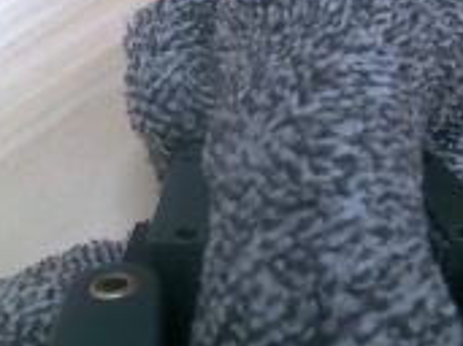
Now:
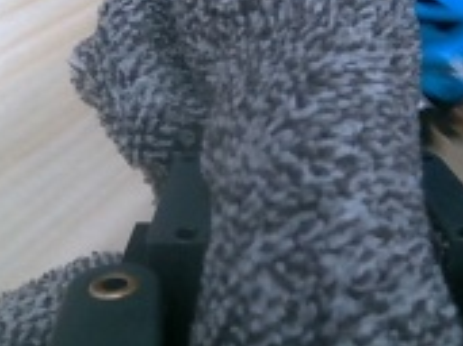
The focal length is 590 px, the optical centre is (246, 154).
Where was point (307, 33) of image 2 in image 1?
moved
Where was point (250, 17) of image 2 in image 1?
moved
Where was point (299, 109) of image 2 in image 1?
moved
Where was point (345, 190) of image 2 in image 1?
moved
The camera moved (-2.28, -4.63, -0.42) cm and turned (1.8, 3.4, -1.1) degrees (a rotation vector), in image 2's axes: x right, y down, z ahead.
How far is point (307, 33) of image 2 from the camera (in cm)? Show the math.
Match in image 1: it moved, so can't triangulate
Estimated depth: about 8.1 cm
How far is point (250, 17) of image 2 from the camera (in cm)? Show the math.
Match in image 1: it moved, so can't triangulate
Estimated depth: about 8.7 cm
